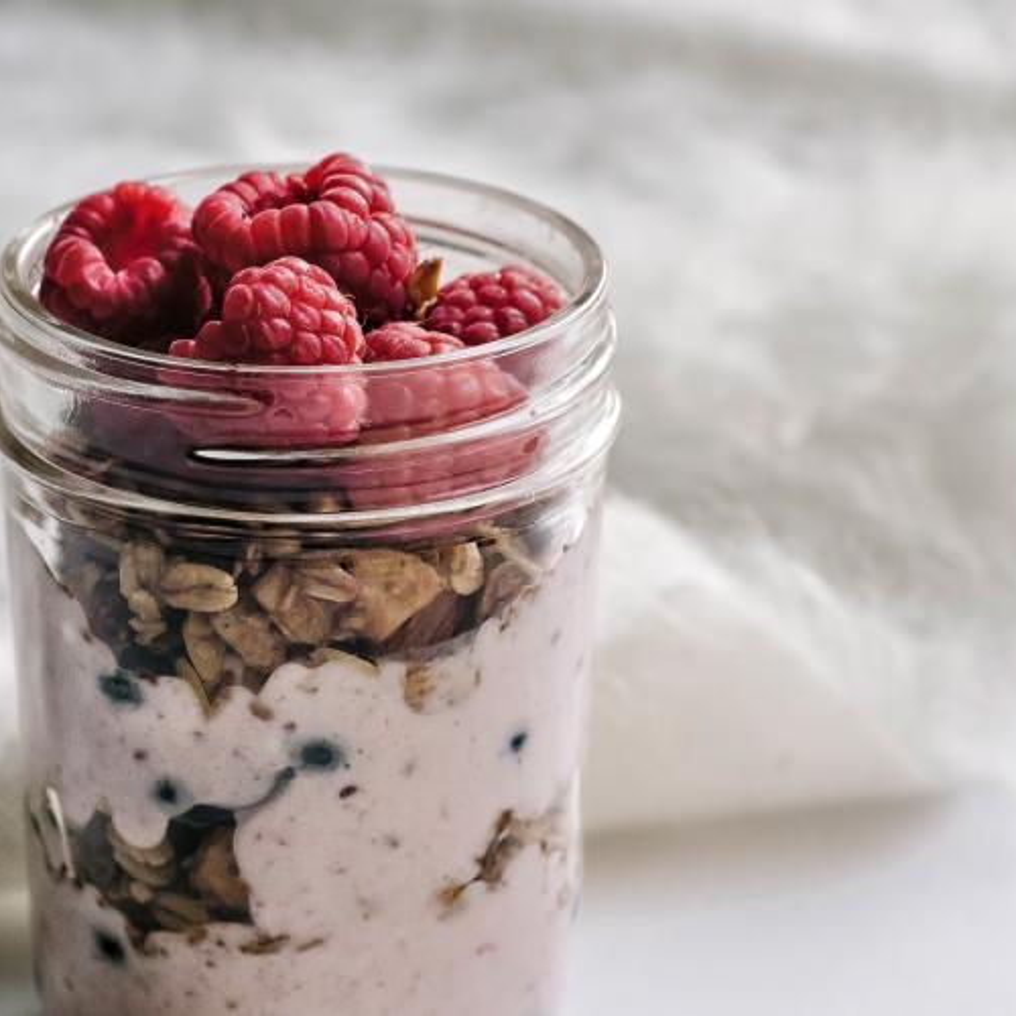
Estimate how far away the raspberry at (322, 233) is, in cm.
47.5
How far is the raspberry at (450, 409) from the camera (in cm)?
46.0
